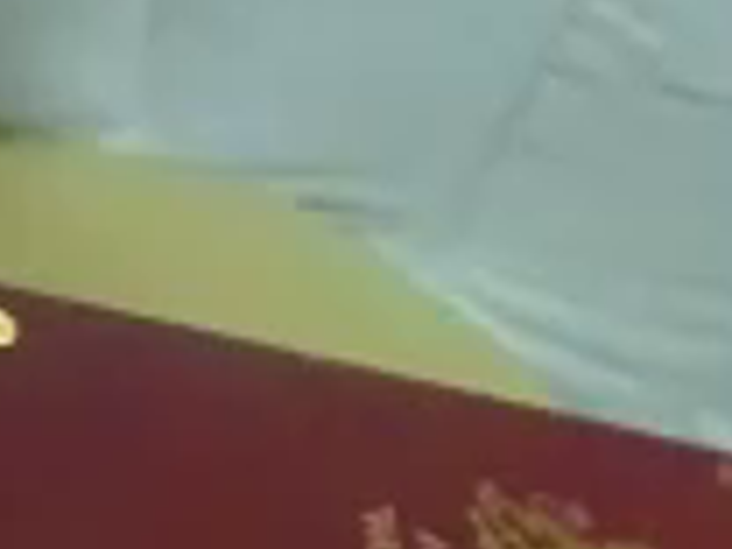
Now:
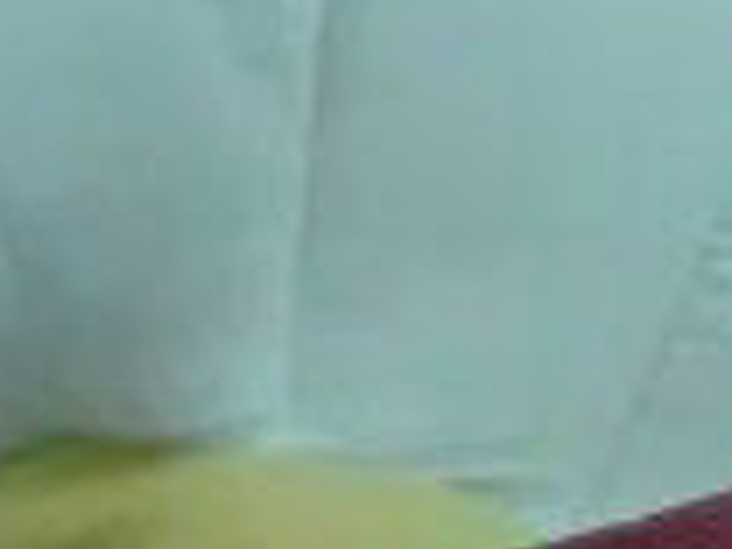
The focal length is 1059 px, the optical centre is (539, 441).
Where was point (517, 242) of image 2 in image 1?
out of view
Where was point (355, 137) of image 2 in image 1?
out of view
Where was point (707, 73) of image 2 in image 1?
out of view
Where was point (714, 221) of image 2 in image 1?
out of view
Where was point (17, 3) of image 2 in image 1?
out of view
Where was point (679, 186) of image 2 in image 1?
out of view
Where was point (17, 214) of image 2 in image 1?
out of view
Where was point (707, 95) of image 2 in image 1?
out of view
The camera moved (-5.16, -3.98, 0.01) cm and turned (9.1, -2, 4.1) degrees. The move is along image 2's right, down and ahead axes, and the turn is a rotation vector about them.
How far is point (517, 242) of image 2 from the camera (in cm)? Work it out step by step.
In image 1: out of view, so can't triangulate
Depth ~ 43.4 cm
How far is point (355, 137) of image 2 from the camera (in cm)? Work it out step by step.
In image 1: out of view, so can't triangulate
Depth ~ 42.0 cm
